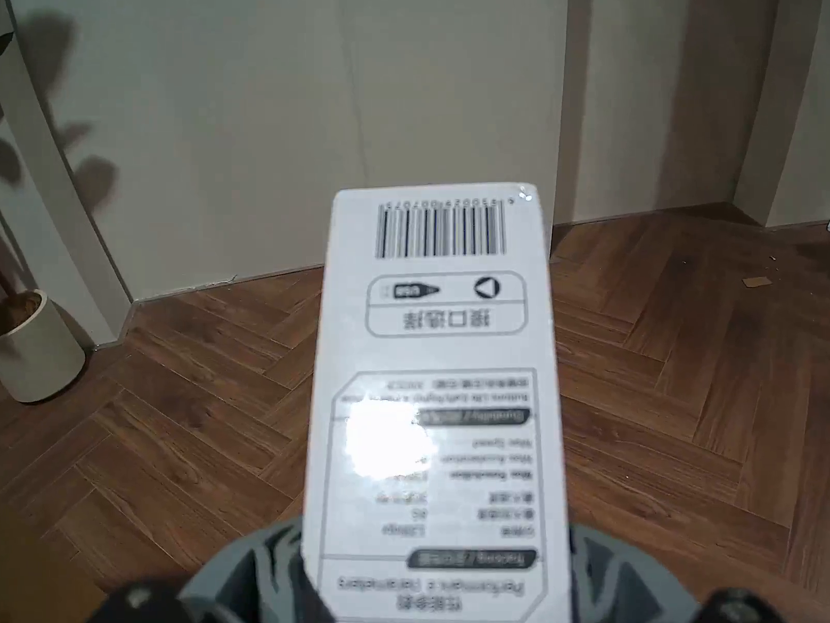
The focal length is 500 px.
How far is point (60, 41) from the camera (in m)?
0.998
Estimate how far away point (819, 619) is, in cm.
70.2
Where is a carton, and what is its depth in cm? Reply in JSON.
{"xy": [432, 431], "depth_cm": 8.5}
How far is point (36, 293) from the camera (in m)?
1.169
